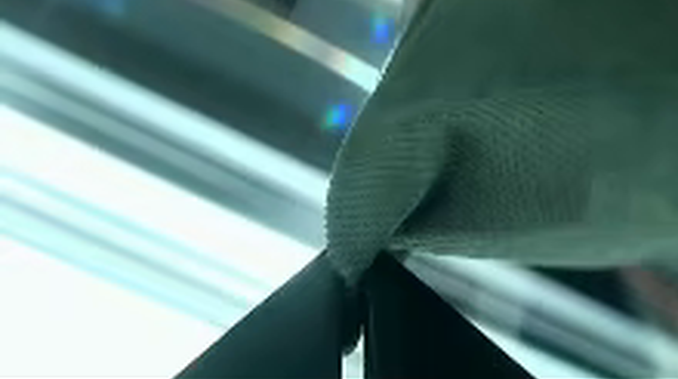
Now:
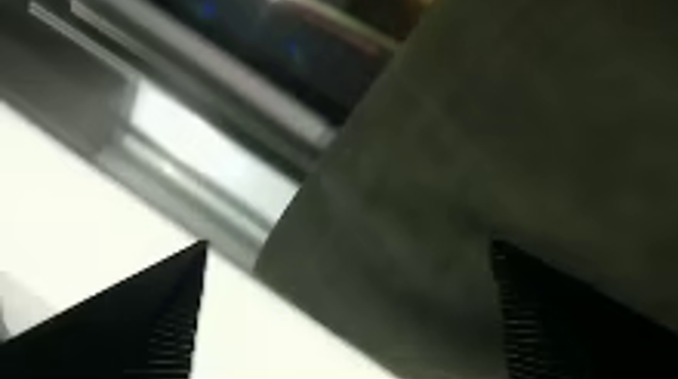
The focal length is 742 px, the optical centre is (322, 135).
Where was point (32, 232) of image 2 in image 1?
out of view
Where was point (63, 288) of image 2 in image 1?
out of view
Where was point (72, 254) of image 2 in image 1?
out of view
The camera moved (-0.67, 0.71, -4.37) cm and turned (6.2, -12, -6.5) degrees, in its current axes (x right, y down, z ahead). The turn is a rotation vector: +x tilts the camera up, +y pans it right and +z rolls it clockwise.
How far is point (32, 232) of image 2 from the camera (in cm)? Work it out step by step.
In image 1: out of view, so can't triangulate
Depth by eye ≈ 44.7 cm
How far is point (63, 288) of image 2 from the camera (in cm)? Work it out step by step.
In image 1: out of view, so can't triangulate
Depth by eye ≈ 45.8 cm
